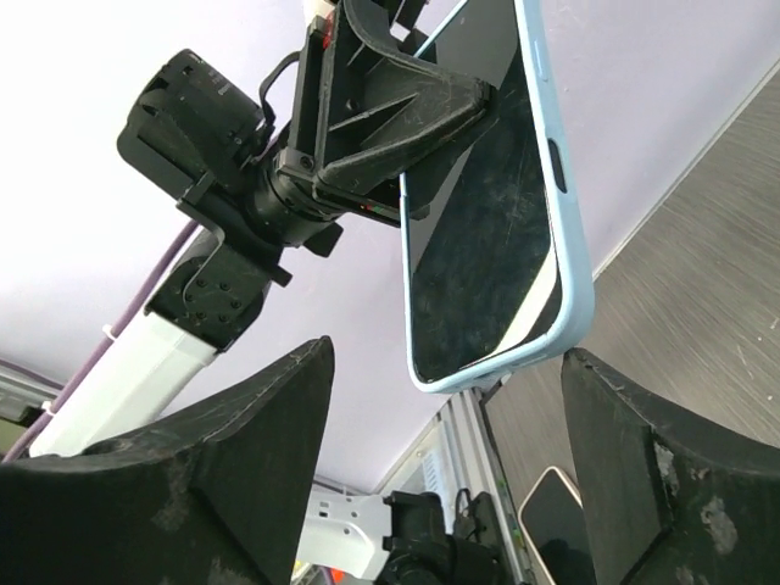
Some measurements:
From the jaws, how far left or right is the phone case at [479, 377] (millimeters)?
Roughly 10 mm right.
